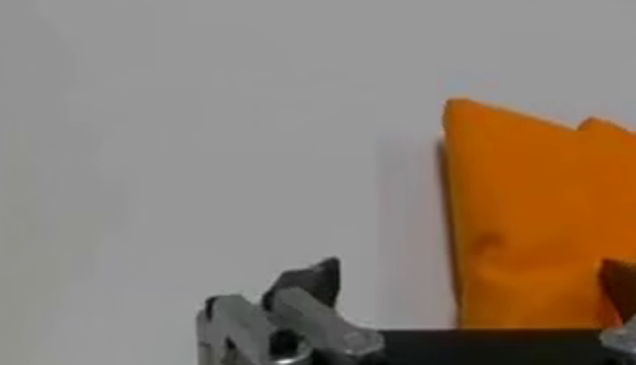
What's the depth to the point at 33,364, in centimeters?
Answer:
21.7
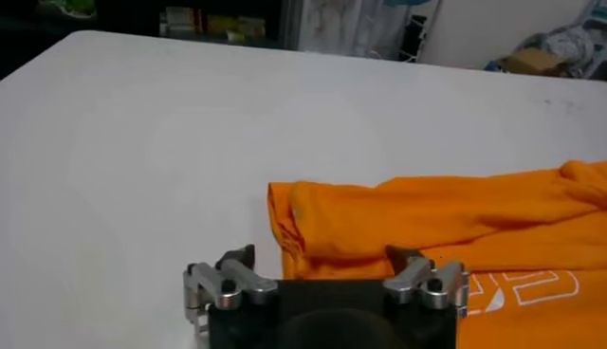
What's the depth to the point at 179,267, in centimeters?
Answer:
21.5
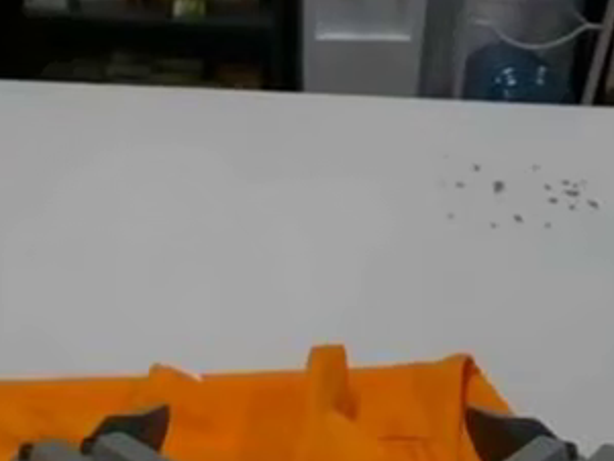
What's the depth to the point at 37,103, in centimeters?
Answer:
64.4
